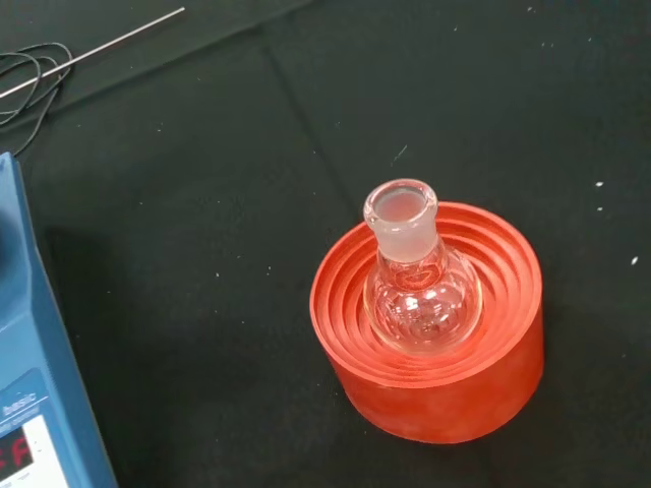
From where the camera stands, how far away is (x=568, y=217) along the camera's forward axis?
0.319 metres

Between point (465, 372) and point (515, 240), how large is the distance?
64 millimetres

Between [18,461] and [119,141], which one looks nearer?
[18,461]

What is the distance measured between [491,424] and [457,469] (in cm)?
2.3

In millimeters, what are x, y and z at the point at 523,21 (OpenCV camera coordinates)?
(134, -154, 432)

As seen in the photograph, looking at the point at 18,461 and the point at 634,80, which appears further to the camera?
the point at 634,80

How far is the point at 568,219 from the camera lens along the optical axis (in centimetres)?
31.9

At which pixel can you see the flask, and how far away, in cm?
(419, 285), 24.2 cm

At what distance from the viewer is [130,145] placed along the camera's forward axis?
17.85 inches

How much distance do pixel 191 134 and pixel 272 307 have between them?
174 mm

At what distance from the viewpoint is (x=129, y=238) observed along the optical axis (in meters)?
0.391

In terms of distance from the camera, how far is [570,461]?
9.64 inches

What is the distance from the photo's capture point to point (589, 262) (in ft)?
0.983

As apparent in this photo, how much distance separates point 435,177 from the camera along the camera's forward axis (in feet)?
1.182

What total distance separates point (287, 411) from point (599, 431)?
5.23 inches

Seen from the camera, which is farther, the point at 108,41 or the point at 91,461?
the point at 108,41

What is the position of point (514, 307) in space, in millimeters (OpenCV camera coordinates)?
(73, 25, 244)

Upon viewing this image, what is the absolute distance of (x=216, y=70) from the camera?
1.605 feet
